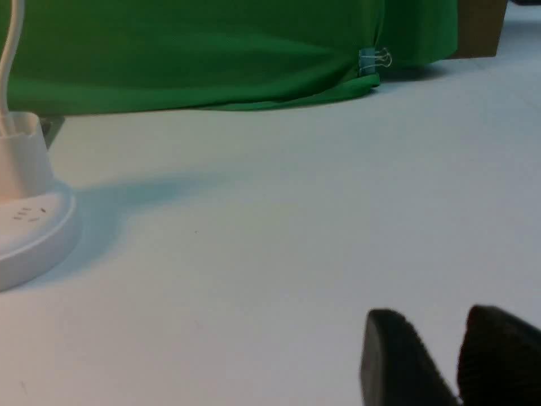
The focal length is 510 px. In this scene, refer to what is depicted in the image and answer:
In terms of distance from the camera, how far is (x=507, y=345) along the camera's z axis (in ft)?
0.35

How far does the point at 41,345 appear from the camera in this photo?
0.32m

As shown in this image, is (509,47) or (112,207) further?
(509,47)

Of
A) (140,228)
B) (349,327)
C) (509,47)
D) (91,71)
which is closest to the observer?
(349,327)

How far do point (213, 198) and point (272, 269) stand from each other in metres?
0.11

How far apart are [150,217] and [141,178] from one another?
0.229 ft

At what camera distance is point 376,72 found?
0.65 meters

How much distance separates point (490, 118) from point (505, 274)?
0.872ft

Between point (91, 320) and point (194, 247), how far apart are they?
0.10 metres

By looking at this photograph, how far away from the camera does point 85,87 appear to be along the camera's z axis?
59.6 cm

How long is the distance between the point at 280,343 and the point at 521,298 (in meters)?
0.16

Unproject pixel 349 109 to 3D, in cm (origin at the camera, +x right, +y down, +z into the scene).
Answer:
(9.2, -11.0, 61.0)

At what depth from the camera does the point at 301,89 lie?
24.67 inches

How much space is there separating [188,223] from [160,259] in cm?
4.9

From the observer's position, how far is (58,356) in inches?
12.18

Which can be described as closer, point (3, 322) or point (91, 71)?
point (3, 322)

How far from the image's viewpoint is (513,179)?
1.556 ft

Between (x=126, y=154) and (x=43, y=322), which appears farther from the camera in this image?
(x=126, y=154)

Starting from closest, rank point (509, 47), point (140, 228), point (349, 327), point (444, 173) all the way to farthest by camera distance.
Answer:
point (349, 327) → point (140, 228) → point (444, 173) → point (509, 47)

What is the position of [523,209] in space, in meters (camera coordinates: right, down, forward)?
(0.205, 0.005, 0.434)

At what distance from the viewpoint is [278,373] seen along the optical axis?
29.8 centimetres

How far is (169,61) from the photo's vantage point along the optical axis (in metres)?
0.59

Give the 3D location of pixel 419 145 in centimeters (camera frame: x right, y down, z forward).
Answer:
(15.0, -5.8, 53.1)
